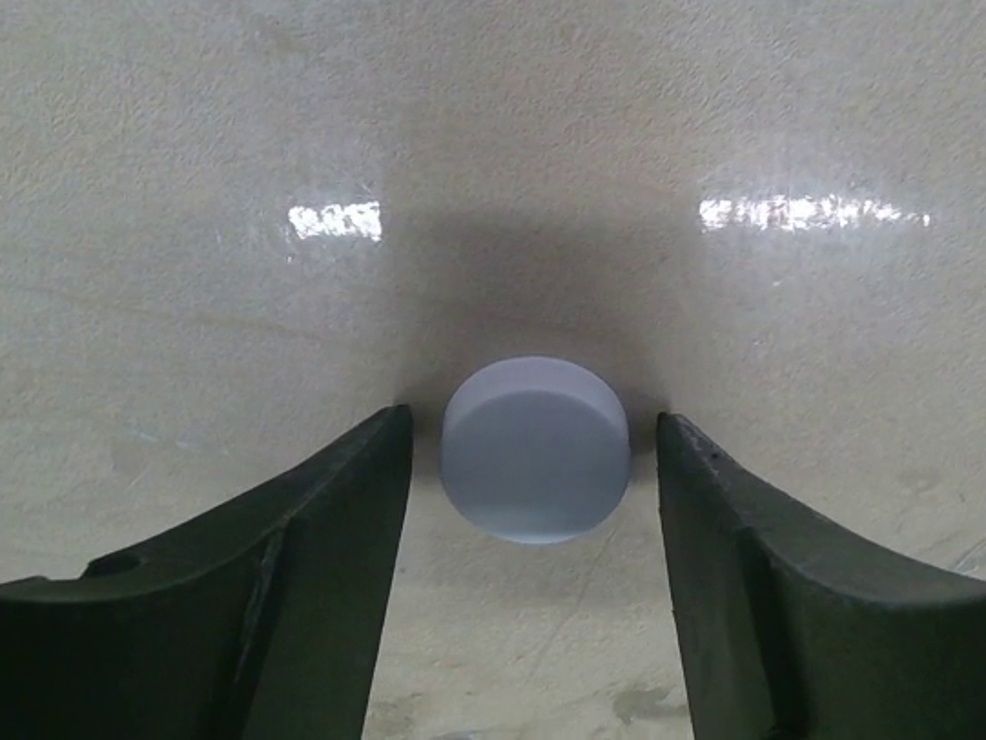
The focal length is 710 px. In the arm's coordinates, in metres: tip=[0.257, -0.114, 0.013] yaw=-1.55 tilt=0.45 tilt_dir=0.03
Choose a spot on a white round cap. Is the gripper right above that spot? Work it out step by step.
White round cap: at (536, 458)
Spot straight below the gripper: (531, 425)
Error right in the picture ≈ 0.002 m
Error up in the picture ≈ 0.000 m
Picture right, in the arm's axes = (cos(yaw), sin(yaw)) = (cos(-1.55), sin(-1.55)) = (0.021, -1.000)
Picture up, in the arm's axes = (-sin(yaw), cos(yaw)) = (1.000, 0.021)
Move = error right × picture right + error up × picture up = 0.002 × (0.021, -1.000) + 0.000 × (1.000, 0.021) = (0.000, -0.002) m
Target = tip + move = (0.257, -0.114) + (0.000, -0.002) = (0.257, -0.116) m
Length of the move = √(0.000² + (-0.002)²) = 0.002 m
Lined up (within 0.02 m)? 0.002 < 0.02, so yes
